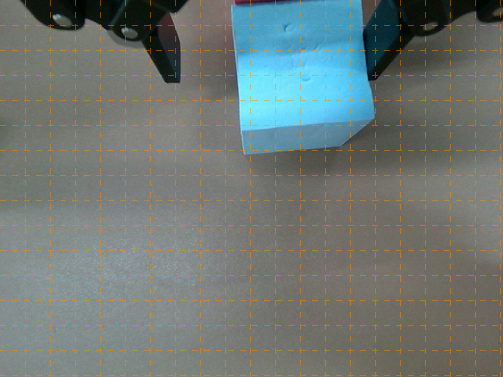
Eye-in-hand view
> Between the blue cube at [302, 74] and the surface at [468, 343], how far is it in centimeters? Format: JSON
{"value_cm": 18.6}
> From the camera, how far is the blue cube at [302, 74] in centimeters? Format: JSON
{"value_cm": 13.3}
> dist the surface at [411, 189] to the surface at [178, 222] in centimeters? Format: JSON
{"value_cm": 14.6}
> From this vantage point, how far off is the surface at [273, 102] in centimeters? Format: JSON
{"value_cm": 13.2}
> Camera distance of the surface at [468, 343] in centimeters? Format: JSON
{"value_cm": 18.1}
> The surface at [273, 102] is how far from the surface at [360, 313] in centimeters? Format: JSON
{"value_cm": 13.7}
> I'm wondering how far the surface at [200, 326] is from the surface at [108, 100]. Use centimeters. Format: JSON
{"value_cm": 15.5}
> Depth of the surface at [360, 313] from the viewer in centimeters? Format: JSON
{"value_cm": 18.3}
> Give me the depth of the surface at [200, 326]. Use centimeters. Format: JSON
{"value_cm": 18.5}
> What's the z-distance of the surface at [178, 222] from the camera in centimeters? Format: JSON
{"value_cm": 19.0}
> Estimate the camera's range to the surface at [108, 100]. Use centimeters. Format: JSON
{"value_cm": 19.6}
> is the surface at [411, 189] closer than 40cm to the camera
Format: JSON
{"value": true}
